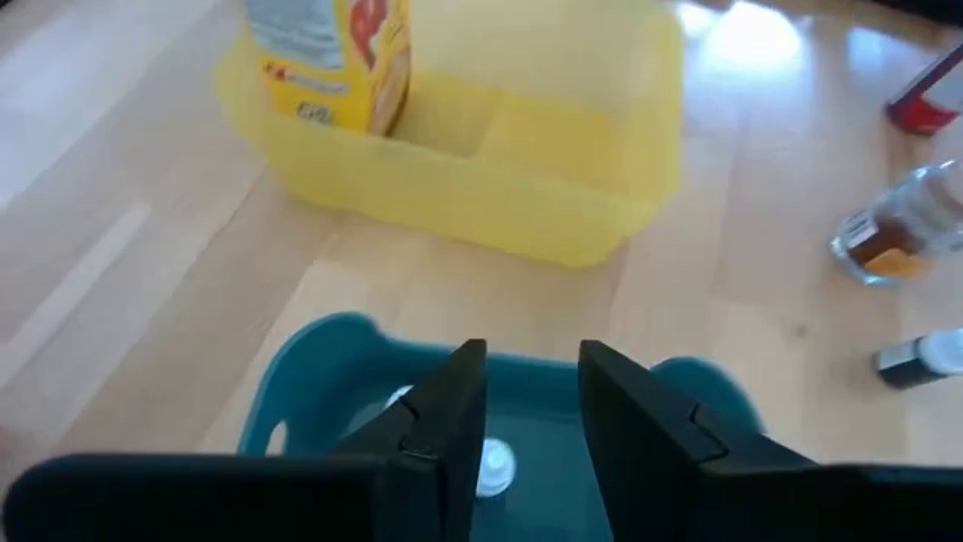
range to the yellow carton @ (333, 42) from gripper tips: 14 cm
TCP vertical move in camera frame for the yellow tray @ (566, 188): up
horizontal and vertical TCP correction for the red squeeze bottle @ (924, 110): 26 cm right, then 5 cm up
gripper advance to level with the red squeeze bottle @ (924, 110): 22 cm
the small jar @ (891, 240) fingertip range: 22 cm
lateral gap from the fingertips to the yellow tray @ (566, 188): 2 cm right
